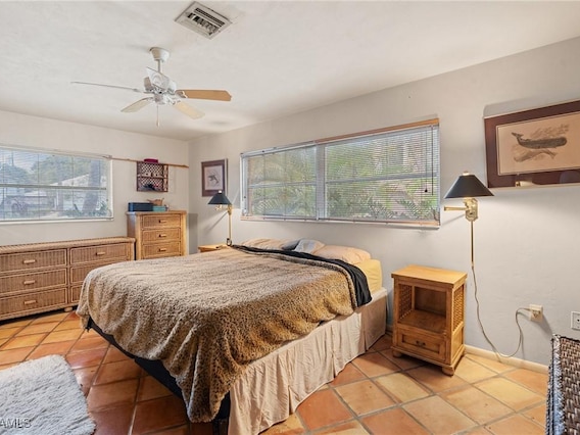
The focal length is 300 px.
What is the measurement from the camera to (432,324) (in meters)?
2.44

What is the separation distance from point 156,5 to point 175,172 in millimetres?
3649

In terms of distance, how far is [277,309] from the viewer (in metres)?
1.79

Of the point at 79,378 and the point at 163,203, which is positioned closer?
the point at 79,378

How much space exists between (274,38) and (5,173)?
3728mm

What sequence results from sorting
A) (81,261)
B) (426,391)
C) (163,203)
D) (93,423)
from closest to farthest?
(93,423) < (426,391) < (81,261) < (163,203)

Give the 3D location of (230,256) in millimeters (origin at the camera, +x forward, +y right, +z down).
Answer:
(3147, -632, 417)

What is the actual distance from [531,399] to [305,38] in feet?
9.24

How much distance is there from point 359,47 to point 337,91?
0.85 m

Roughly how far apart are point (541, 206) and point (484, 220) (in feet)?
1.21

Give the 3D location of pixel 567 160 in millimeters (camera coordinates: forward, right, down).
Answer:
(2089, 1918, -391)

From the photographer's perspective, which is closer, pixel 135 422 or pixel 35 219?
pixel 135 422

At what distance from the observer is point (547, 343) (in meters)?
2.22

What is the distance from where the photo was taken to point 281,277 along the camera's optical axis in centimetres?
228

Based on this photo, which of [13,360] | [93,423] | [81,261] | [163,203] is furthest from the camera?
[163,203]

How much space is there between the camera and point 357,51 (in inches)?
88.0

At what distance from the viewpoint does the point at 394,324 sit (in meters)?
2.50

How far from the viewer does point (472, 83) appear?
2.49 m

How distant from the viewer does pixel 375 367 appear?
2364 millimetres

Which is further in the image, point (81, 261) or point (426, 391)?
point (81, 261)

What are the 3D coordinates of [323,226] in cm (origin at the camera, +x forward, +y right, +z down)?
(348, 39, 10)

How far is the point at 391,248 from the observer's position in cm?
295

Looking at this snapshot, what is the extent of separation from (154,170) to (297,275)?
357cm
